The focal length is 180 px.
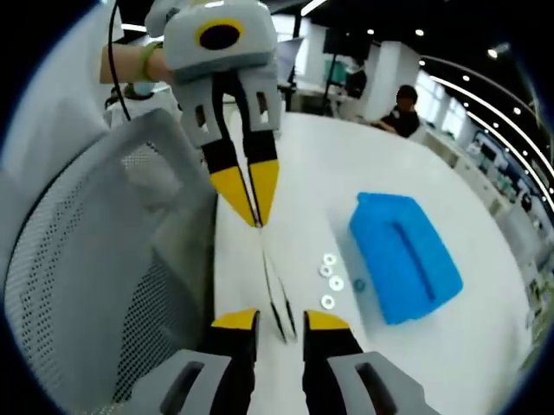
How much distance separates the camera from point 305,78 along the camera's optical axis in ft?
9.74

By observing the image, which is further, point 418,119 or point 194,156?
point 418,119

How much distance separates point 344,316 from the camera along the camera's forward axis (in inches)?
6.54

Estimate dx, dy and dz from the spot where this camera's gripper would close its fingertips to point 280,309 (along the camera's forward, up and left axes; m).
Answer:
(0.042, -0.027, 0.003)

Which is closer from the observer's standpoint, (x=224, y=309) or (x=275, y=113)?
(x=275, y=113)

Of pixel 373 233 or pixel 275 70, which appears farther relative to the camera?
pixel 373 233

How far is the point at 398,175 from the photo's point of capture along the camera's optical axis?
40.8cm

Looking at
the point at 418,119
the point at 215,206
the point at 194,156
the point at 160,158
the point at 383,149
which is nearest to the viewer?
the point at 160,158

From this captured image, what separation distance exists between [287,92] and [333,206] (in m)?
0.77

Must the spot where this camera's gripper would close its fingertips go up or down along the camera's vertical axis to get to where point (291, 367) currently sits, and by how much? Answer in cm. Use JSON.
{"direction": "down", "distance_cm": 7.1}

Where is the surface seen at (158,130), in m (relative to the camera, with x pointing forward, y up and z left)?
(0.168, 0.111, 0.147)

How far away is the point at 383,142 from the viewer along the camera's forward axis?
1.969ft

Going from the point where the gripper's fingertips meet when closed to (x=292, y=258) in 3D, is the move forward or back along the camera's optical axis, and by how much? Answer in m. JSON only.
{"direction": "forward", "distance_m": 0.085}

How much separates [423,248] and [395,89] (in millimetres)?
3717

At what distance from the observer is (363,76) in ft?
5.22

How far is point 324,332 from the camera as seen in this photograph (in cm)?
7.6

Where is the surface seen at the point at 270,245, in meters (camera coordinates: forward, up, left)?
(0.219, -0.029, 0.011)

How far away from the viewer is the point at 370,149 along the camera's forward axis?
50.3 centimetres

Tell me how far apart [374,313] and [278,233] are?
154 millimetres

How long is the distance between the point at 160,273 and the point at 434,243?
0.34 meters

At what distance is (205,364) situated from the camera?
0.05 m

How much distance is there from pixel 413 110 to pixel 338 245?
2028 millimetres

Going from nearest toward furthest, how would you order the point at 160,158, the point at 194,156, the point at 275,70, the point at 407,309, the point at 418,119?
the point at 275,70
the point at 407,309
the point at 160,158
the point at 194,156
the point at 418,119

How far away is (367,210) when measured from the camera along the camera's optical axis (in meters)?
0.21

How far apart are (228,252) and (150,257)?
91 mm

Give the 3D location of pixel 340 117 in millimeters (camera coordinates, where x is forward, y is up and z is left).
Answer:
(2022, 1357, -799)

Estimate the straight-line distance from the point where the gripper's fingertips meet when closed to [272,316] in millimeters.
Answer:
49
